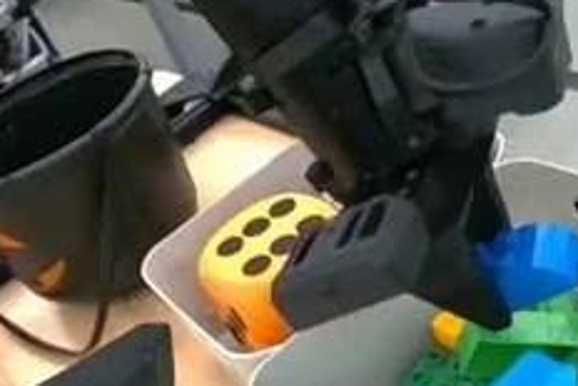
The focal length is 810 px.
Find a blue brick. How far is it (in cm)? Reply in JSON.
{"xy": [539, 252], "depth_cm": 34.2}
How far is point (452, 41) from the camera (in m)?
0.289
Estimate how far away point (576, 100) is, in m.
2.032
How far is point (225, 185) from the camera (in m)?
0.671
